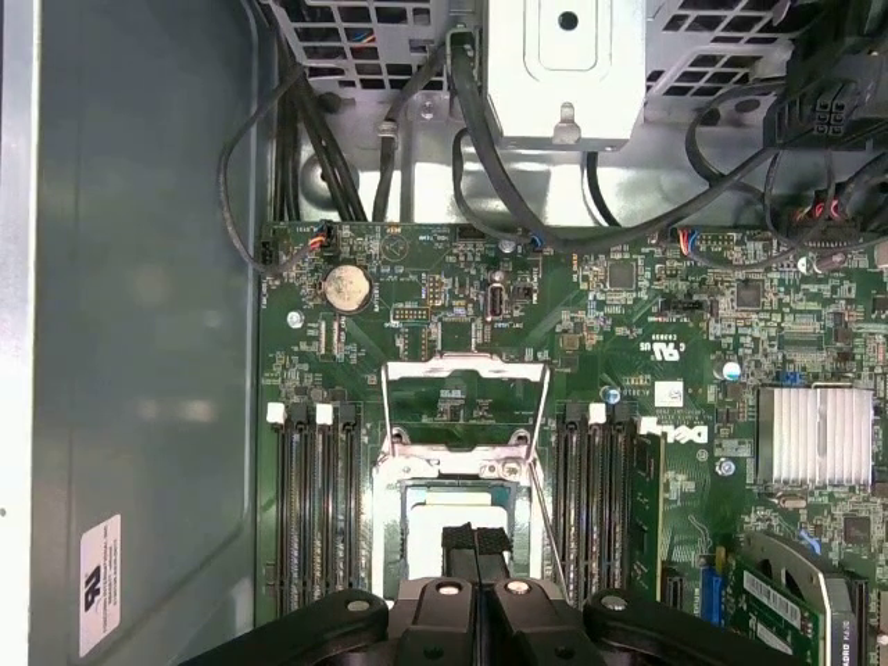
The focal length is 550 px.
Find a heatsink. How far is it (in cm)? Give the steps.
Pixel: (817, 434)
Endpoints: (758, 437), (872, 437)
Apparent size = 872 - 758 = 114 px
Real size: about 4.9 cm
Distance = focal length * real size / apparent size = 550 * 4.9 / 114 = 23.6 cm
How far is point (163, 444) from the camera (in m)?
0.169
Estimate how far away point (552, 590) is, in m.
0.116
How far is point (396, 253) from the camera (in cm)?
24.9
